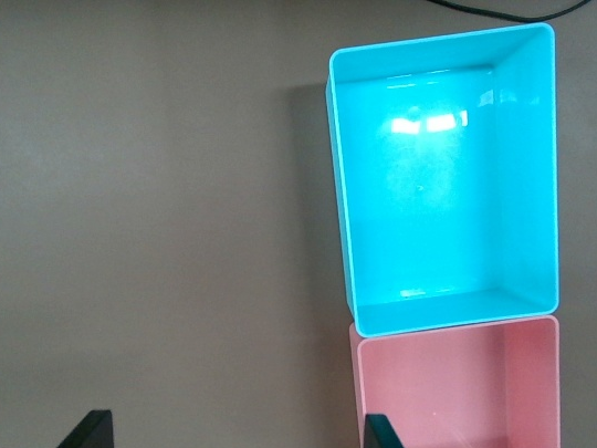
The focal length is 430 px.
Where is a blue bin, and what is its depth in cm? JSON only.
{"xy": [442, 121], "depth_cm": 56.2}
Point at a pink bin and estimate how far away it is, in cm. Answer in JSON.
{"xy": [468, 395], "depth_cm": 62.3}
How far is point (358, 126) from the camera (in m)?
0.561
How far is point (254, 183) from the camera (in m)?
0.568
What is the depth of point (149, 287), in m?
0.588
